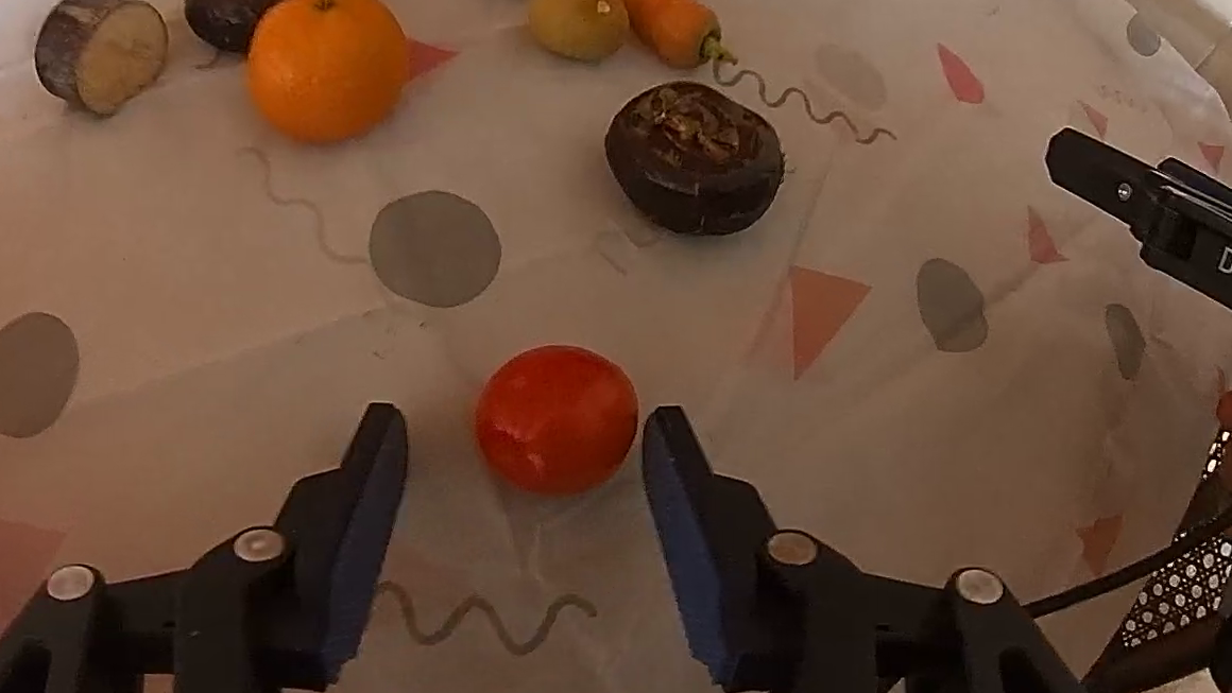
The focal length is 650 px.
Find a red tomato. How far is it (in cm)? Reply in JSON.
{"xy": [559, 412], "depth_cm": 11.1}
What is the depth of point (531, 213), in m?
0.16
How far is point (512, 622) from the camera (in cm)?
10.9
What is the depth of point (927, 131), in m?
0.20
